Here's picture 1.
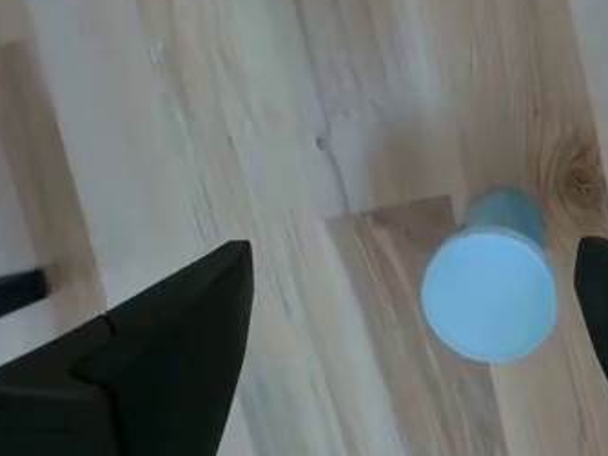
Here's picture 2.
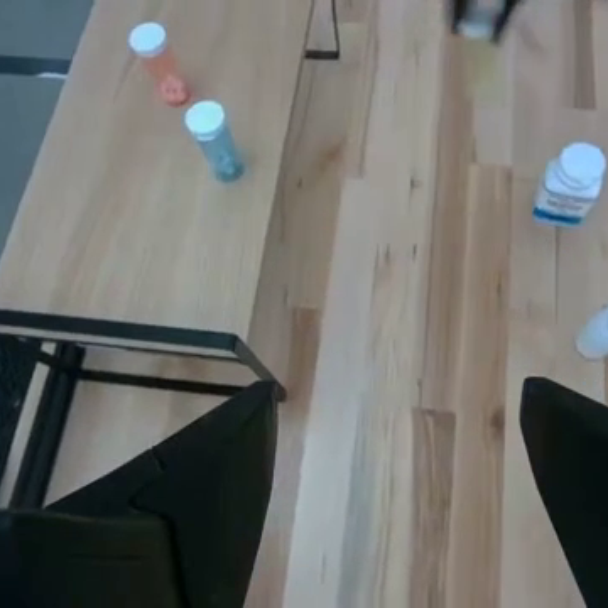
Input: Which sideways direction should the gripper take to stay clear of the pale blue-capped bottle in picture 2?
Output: right
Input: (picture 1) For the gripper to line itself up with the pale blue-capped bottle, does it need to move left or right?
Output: right
